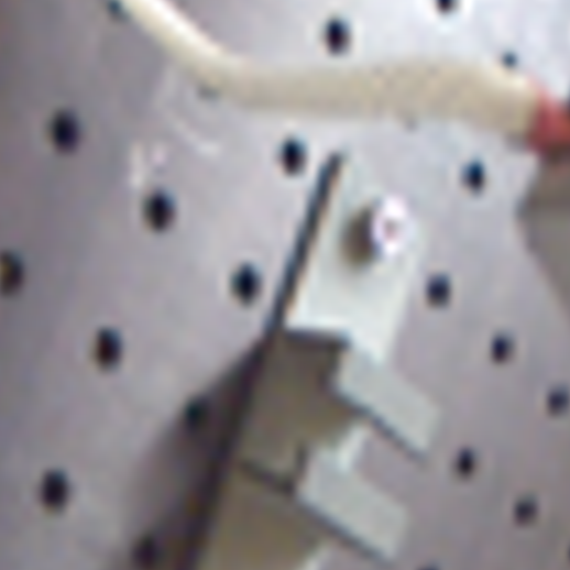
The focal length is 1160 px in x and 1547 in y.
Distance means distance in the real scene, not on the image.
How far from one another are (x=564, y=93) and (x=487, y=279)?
0.048 metres

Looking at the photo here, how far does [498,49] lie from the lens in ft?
0.970

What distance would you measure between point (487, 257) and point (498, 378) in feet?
0.079

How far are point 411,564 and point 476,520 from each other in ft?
0.074

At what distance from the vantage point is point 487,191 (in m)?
0.295

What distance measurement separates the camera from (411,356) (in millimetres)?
282

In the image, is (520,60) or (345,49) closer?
(345,49)

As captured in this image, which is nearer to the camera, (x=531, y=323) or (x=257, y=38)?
(x=257, y=38)

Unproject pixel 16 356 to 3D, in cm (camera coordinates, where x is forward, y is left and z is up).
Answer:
(22.8, 5.4, -1.1)

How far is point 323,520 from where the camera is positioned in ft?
0.779

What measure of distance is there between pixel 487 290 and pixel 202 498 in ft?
0.294

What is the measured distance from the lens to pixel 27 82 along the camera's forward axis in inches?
8.94

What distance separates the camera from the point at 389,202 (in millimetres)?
267

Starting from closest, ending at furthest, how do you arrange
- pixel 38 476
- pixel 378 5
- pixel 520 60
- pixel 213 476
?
pixel 38 476
pixel 213 476
pixel 378 5
pixel 520 60

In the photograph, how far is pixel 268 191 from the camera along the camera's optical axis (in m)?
0.259

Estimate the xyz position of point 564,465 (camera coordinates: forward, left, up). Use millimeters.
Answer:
(313, -77, -38)

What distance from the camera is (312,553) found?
0.866ft
